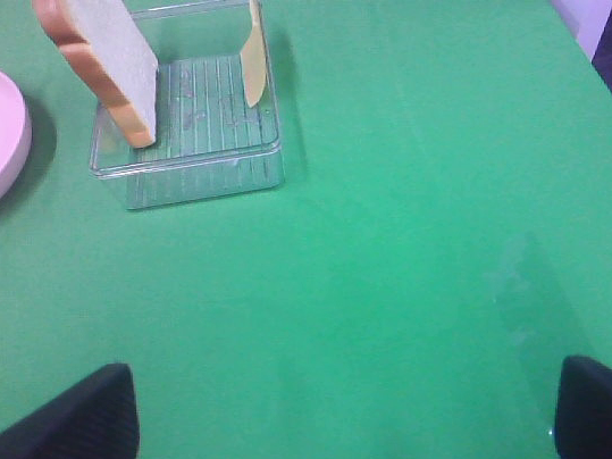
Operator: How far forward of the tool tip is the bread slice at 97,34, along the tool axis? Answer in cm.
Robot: 32.5 centimeters.
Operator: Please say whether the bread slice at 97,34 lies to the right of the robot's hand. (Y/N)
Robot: N.
